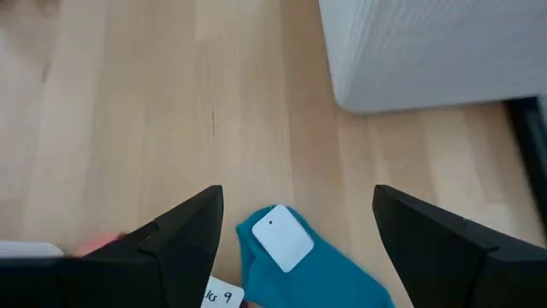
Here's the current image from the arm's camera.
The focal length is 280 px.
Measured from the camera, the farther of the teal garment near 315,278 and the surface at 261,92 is the surface at 261,92.
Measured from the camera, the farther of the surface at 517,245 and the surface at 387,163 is the surface at 387,163.
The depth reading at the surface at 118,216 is 25.0 centimeters.
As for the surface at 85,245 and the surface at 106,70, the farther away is the surface at 106,70.
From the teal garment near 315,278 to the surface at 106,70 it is 29.2 centimeters.
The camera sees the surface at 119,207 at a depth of 25.2 centimeters.
